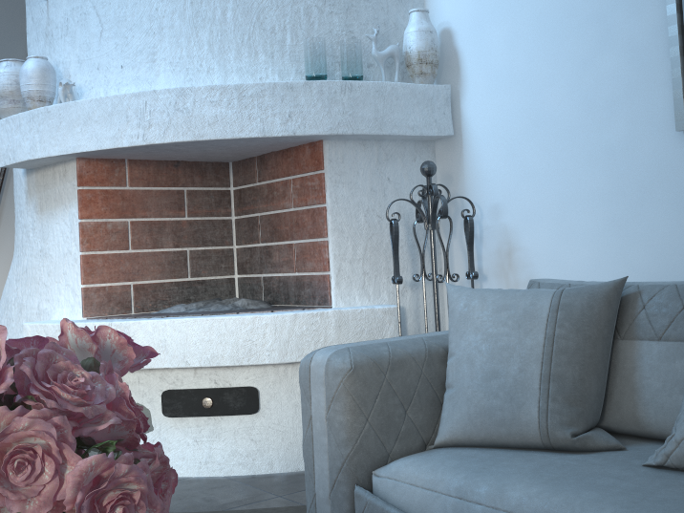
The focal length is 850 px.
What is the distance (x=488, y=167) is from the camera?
3572 millimetres

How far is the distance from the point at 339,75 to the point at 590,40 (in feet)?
3.51

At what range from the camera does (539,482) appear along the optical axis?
1934 mm

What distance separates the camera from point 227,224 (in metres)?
4.17

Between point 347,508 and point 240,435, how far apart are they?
1304mm

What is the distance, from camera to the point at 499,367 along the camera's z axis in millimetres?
2259

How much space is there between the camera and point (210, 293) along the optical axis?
410cm

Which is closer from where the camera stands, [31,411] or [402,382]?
[31,411]

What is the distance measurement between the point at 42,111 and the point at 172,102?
660mm

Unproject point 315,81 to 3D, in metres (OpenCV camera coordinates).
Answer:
(-0.11, -0.72, 3.45)

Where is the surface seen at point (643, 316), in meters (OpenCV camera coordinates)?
(0.80, 0.16, 2.26)

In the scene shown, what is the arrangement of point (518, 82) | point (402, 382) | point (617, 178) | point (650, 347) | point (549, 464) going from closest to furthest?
point (549, 464) → point (650, 347) → point (402, 382) → point (617, 178) → point (518, 82)

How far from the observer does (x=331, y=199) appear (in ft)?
11.8

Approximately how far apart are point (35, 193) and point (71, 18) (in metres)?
0.84

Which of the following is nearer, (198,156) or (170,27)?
(170,27)

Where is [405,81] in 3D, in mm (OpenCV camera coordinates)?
(285, -784, 3764)

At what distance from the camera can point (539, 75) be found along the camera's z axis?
3329mm

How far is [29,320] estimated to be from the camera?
4.07 m

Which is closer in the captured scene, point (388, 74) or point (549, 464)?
point (549, 464)

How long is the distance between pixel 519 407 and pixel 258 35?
2.08 m

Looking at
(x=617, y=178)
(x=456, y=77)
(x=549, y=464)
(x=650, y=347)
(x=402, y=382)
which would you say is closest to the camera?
(x=549, y=464)

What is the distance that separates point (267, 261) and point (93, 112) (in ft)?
3.37

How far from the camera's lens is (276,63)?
3.58 meters
